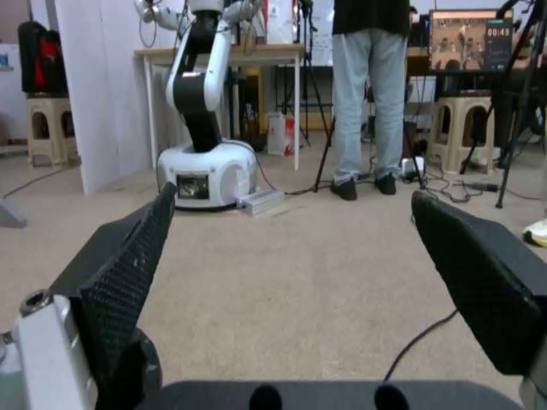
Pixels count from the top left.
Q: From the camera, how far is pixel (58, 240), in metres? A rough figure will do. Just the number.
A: 1.11
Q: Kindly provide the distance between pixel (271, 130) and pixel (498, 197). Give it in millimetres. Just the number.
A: 1523
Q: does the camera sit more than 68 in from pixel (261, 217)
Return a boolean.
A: False
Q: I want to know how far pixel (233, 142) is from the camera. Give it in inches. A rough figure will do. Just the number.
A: 57
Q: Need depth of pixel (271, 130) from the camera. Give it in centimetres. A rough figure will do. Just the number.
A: 226
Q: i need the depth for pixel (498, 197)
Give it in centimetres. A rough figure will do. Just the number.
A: 142
